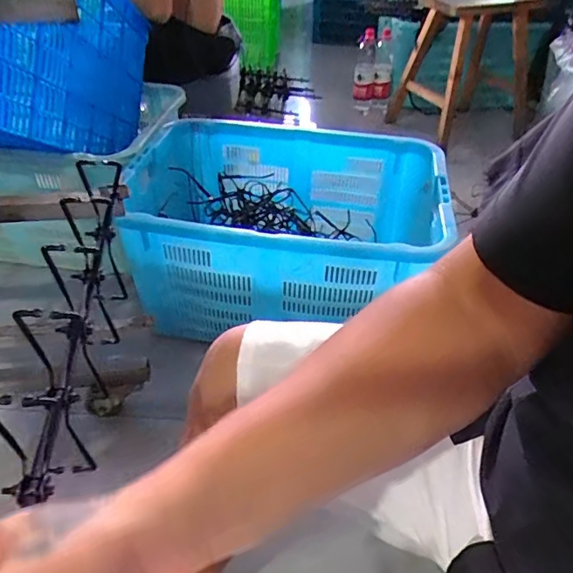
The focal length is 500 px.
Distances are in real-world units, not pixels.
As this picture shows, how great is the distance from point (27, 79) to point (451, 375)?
3.097 ft

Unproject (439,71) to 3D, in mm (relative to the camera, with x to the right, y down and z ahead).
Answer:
(579, -813, 1901)

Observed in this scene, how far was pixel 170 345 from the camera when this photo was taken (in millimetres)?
1115

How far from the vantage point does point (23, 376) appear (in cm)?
87.4

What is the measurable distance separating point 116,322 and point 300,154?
632 mm

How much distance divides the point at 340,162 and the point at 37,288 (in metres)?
0.792

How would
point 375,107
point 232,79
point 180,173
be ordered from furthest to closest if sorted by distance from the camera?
point 375,107
point 232,79
point 180,173

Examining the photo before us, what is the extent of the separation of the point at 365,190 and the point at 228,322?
0.488 m

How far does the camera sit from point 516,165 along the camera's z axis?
0.335 meters

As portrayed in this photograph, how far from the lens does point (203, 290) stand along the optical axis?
994 millimetres

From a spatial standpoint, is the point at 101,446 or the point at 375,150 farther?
the point at 375,150

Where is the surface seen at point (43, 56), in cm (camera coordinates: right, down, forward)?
(-43.1, -40.8, 89.1)

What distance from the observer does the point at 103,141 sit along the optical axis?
1274 mm

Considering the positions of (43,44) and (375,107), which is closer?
(43,44)

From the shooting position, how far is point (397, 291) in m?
0.332

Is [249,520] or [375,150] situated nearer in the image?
[249,520]

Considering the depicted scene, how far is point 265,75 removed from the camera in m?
2.143

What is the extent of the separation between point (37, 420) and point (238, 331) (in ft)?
1.964

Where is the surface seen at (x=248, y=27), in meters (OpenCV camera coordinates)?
(-0.177, -1.208, 2.348)

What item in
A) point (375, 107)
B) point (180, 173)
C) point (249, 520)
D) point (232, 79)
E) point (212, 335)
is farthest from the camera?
point (375, 107)

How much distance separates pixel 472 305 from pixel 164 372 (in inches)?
33.79

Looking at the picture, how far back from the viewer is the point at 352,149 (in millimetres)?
1236

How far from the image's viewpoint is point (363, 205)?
1244mm
